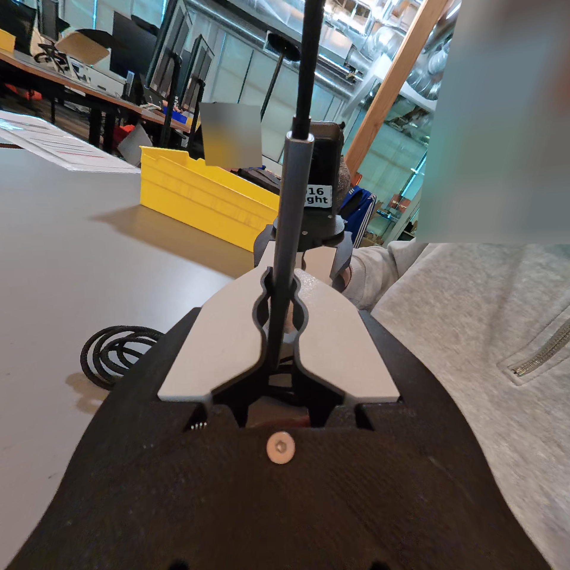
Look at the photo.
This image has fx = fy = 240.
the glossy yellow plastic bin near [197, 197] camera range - 448 mm
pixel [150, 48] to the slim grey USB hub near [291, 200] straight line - 6728 mm
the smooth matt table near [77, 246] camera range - 283 mm
